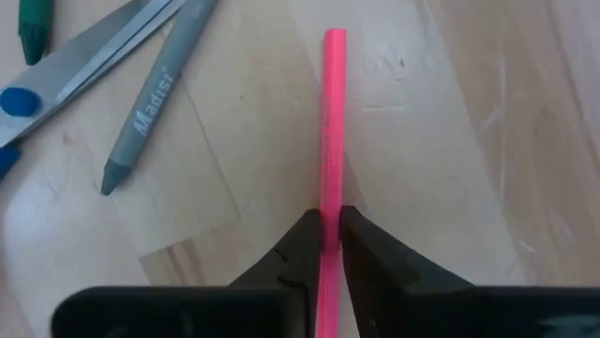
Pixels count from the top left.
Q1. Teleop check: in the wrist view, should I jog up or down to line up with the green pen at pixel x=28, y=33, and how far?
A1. up by 6.3 centimeters

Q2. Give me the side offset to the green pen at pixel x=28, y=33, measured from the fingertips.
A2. left by 9.4 centimeters

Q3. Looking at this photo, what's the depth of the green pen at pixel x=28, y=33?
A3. 9.3 centimeters

